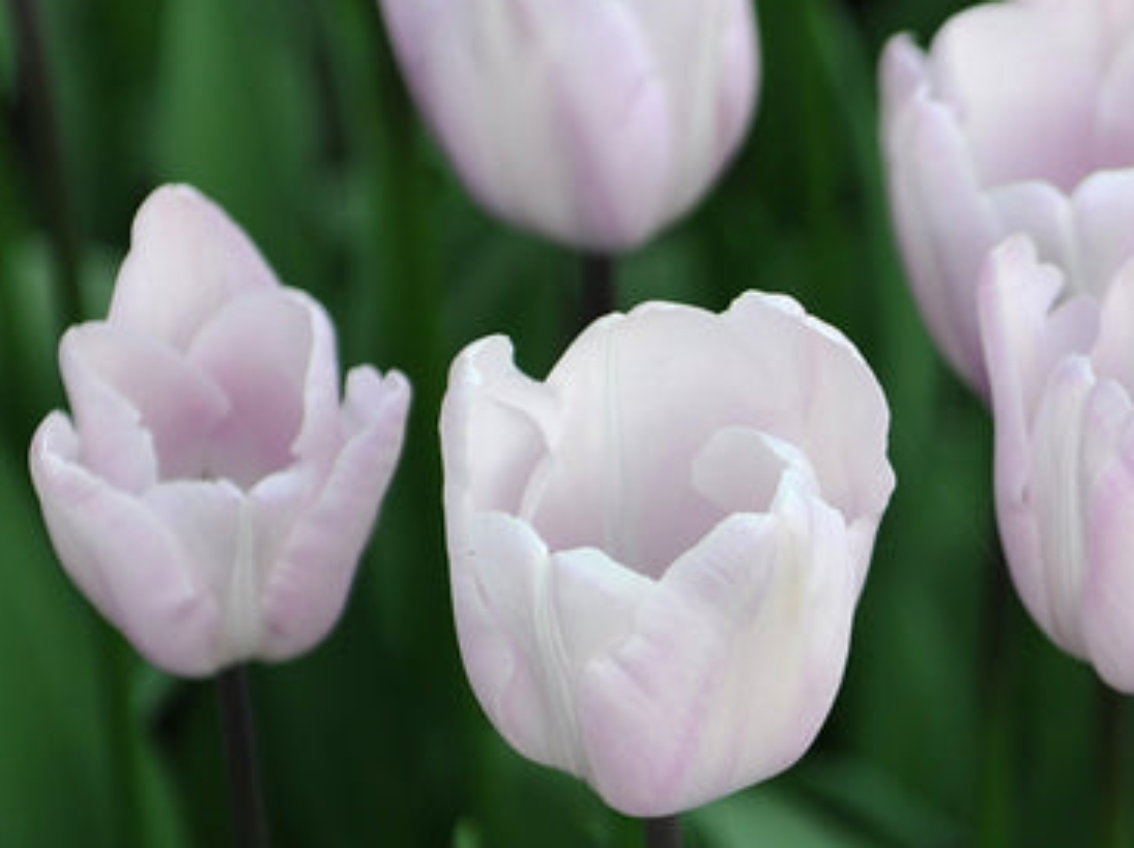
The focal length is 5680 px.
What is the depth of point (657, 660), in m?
0.687
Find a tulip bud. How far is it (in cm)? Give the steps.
Location: (663, 545)
Opposite edges: (607, 799), (744, 296)
Span in the image = sqrt((744 - 607)**2 + (799 - 296)**2) = 521 px
True span ~ 6.4 cm
Depth = focal length * true span / span in the image = 5680 * 6.4 / 521 = 69.8 cm
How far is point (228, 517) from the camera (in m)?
0.759
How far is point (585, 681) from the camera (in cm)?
68.9
